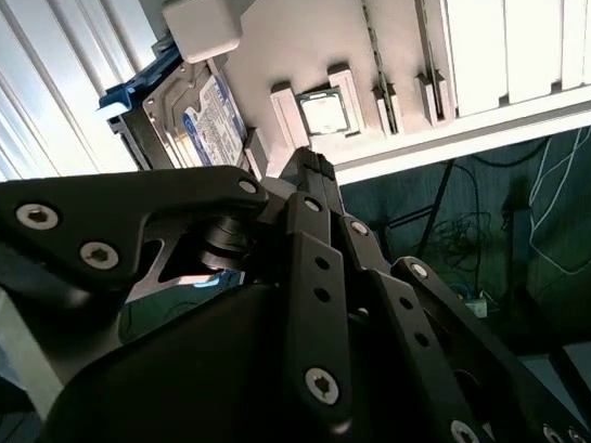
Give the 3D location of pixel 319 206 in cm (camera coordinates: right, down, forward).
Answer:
(0.7, -0.4, 12.6)

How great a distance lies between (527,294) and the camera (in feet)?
5.22

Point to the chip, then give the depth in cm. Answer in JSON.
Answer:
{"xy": [323, 113], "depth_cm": 34.5}

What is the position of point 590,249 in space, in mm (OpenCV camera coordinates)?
(1004, 96, 1481)

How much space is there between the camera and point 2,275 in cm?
6.8

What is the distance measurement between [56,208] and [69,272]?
0.01 metres

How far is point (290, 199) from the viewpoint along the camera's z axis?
122 mm

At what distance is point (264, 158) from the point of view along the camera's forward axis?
1.207 ft

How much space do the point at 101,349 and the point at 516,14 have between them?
0.36 meters

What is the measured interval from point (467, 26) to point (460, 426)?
1.068 ft

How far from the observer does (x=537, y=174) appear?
1.33m

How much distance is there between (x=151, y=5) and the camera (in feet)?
1.02

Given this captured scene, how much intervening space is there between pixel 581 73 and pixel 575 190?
120.6cm

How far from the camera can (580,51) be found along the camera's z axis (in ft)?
1.08

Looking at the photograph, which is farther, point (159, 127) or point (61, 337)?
point (159, 127)

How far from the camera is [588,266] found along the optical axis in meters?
1.52

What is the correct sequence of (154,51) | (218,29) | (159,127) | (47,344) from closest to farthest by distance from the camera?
(47,344), (218,29), (159,127), (154,51)

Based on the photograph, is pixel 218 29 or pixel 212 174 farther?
pixel 218 29

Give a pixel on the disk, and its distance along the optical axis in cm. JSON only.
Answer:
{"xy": [196, 119], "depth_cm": 25.8}
